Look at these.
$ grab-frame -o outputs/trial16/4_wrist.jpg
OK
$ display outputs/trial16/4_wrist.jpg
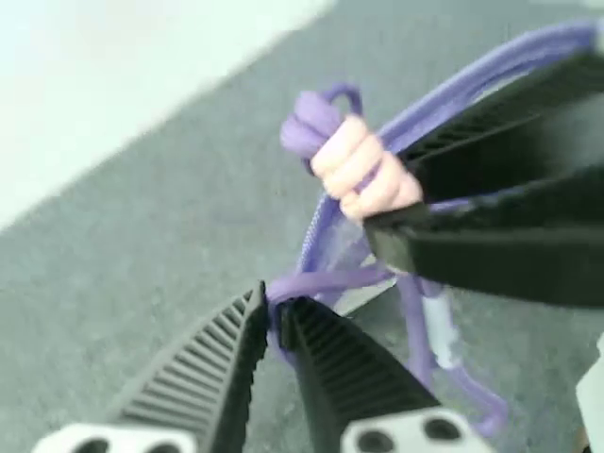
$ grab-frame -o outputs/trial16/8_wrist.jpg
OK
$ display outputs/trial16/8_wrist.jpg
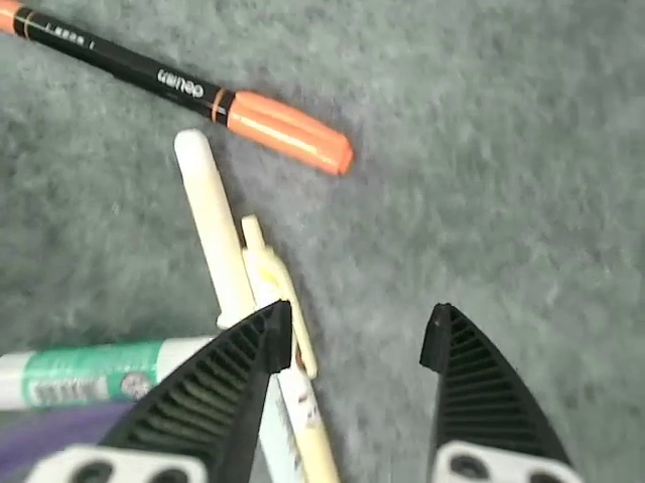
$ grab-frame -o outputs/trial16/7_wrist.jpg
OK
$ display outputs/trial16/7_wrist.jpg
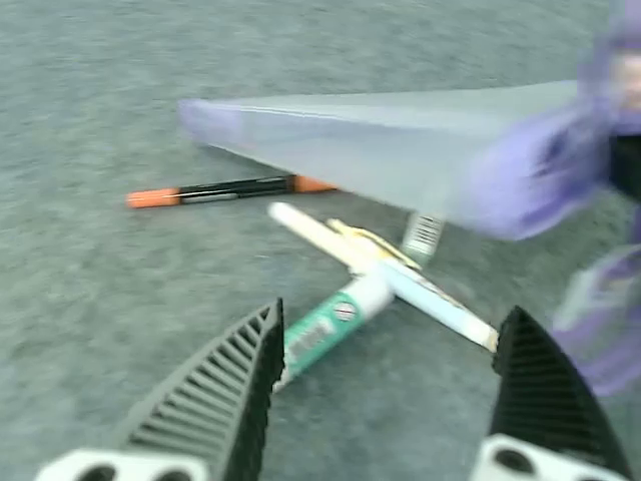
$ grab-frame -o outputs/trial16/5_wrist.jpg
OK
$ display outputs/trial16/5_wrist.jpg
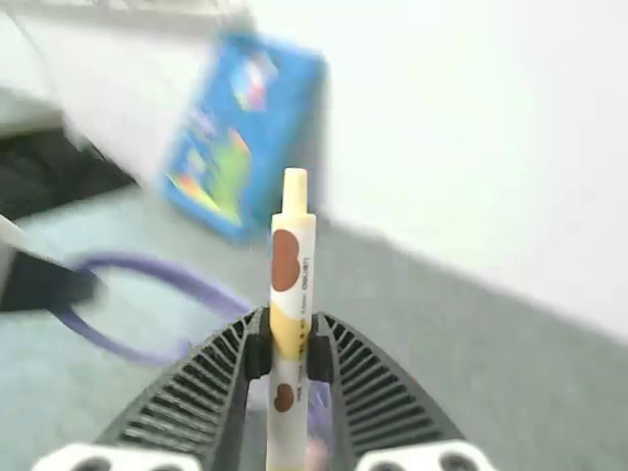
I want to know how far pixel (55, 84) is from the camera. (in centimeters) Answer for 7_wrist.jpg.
Pixel (55, 84) sits about 32.4 centimeters away.
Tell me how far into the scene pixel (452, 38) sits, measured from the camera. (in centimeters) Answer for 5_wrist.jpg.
The camera is 46.9 centimeters from pixel (452, 38).
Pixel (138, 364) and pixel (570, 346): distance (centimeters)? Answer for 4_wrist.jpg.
Just about 29.5 centimeters.
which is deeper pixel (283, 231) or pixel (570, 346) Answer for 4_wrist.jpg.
It would be pixel (283, 231).
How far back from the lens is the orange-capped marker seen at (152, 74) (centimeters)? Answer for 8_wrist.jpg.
The depth is 15.2 centimeters.
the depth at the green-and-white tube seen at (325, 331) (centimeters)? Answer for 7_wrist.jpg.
22.3 centimeters, roughly.
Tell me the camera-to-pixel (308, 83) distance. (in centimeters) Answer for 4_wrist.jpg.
Roughly 53.4 centimeters.
